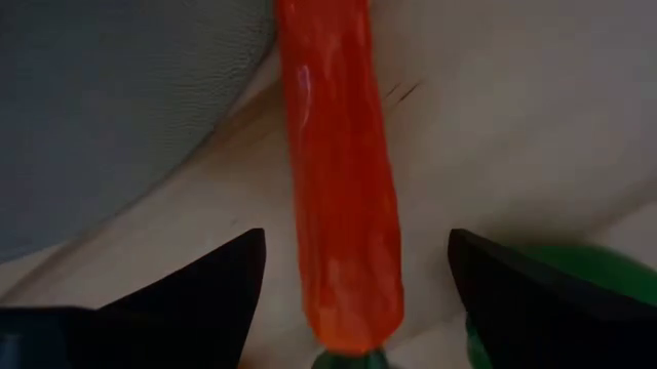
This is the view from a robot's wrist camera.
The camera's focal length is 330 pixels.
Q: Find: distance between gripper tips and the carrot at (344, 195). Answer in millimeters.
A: Something like 22 millimeters.
